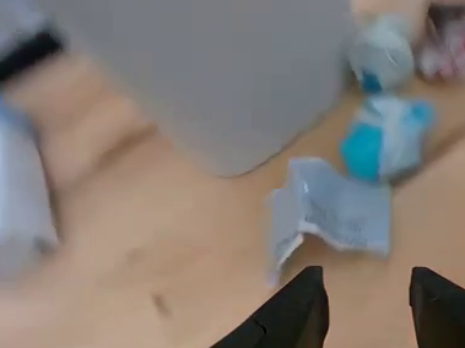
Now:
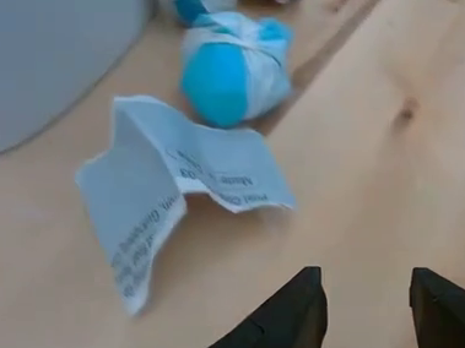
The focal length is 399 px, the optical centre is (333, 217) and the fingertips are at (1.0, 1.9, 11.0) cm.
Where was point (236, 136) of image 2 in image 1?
[369, 192]
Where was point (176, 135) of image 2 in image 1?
[323, 187]
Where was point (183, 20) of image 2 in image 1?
[365, 95]
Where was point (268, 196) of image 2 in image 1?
[368, 242]
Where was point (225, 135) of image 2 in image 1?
[363, 189]
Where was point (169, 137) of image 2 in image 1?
[317, 189]
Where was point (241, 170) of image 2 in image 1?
[358, 219]
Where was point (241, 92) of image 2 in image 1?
[375, 161]
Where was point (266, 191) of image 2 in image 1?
[369, 238]
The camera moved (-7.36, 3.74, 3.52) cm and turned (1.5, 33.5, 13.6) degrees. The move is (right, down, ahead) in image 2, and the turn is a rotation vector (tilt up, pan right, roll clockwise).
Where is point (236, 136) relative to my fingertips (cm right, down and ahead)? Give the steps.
Same point in image 1: (369, 192)
Lens distortion: small
With the camera's turn undone = (369, 192) rotated by (-1.5, -33.5, -13.6) degrees = (113, 222)
Shift in x = 113 - 236 = -123 px
Pixels from centre = 113 - 333 = -220 px
Depth = (focal length · move right - pixels from centre · move ahead) / shift = (399 · (-7.36) - (-220) · 3.52) / (-123) = (-2936.64 - (-774.4)) / (-123) = -2162.24 / (-123) = 17.6 cm
Right of the camera = (x - centre x) · depth / focal length = (236 - 333) · 17.6 / 399 = -4.3 cm
Down from the camera = (y - centre y) · depth / focal length = (136 - 217) · 17.6 / 399 = -3.6 cm
From the fingertips = (right, down, depth) - fingertips = (-4.3, -3.6, 17.6) - (1.0, 1.9, 11.0) = (-5.3, -5.5, 6.6) cm
Is that point where the fingertips would close? no
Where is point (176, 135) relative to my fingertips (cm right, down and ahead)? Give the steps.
Same point in image 1: (323, 187)
Lens distortion: small
With the camera's turn undone = (323, 187) rotated by (-1.5, -33.5, -13.6) degrees = (49, 229)
Shift in x = 49 - 176 = -127 px
Pixels from centre = 49 - 333 = -284 px
Depth = (focal length · move right - pixels from centre · move ahead) / shift = (399 · (-7.36) - (-284) · 3.52) / (-127) = (-2936.64 - (-999.68)) / (-127) = -1936.96 / (-127) = 15.3 cm
Right of the camera = (x - centre x) · depth / focal length = (176 - 333) · 15.3 / 399 = -6.0 cm
Down from the camera = (y - centre y) · depth / focal length = (135 - 217) · 15.3 / 399 = -3.1 cm
From the fingertips = (right, down, depth) - fingertips = (-6.0, -3.1, 15.3) - (1.0, 1.9, 11.0) = (-7.0, -5.0, 4.3) cm
Is that point where the fingertips would close? no
